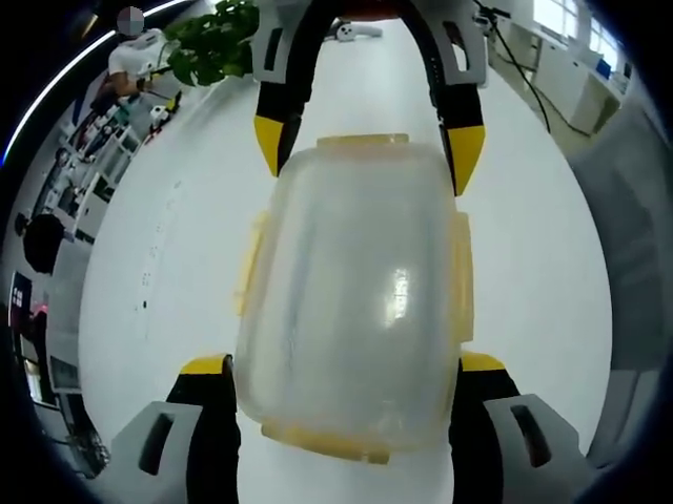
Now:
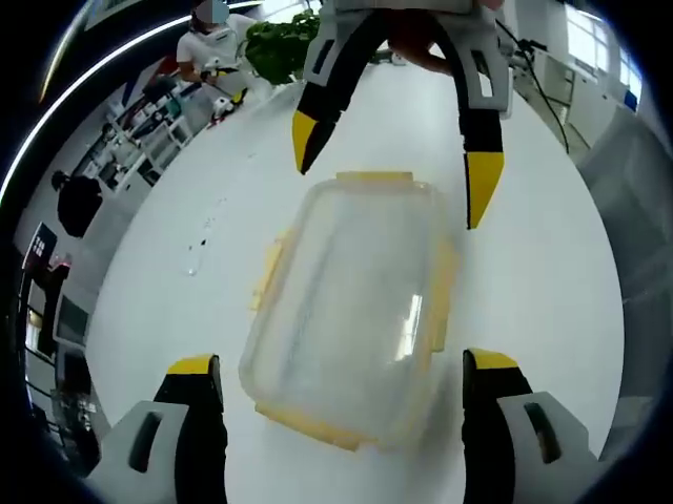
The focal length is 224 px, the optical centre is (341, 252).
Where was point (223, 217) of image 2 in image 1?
[157, 273]
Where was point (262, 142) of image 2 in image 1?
[189, 162]
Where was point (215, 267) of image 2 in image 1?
[161, 337]
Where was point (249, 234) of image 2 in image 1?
[183, 299]
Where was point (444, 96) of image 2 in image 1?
[400, 73]
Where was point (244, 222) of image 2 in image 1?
[176, 281]
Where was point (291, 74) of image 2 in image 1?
[221, 69]
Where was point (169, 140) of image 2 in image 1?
[120, 152]
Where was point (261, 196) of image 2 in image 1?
[187, 246]
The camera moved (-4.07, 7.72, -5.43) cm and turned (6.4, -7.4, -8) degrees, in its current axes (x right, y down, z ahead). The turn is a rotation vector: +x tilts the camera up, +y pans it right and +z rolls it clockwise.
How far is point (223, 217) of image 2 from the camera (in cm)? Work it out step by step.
Same point in image 1: (157, 273)
Lens distortion: too large to triangulate
Depth by eye ≈ 31.3 cm
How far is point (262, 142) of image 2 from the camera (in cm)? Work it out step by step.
Same point in image 1: (189, 162)
Lens distortion: too large to triangulate
Depth by eye ≈ 41.8 cm
